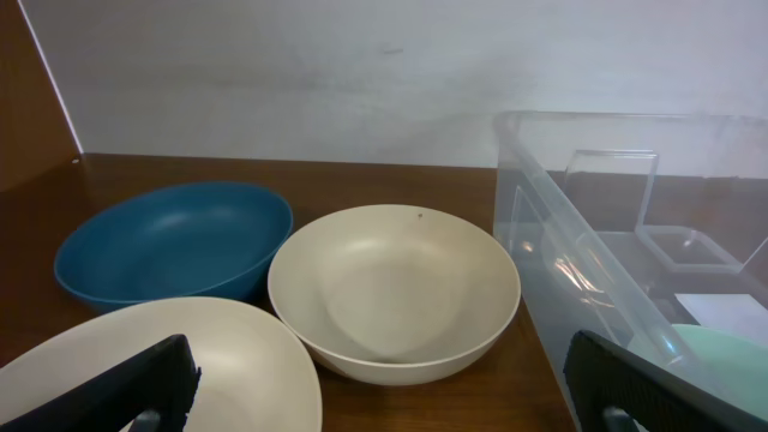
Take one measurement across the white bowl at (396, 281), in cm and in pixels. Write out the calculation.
Real span ≈ 18.4 cm
Opposite edges: (270, 295), (520, 295)
Span in the image = 520 − 270 = 250 px
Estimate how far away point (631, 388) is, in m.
0.07
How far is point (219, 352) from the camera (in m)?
0.27
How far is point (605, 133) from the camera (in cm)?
35.7
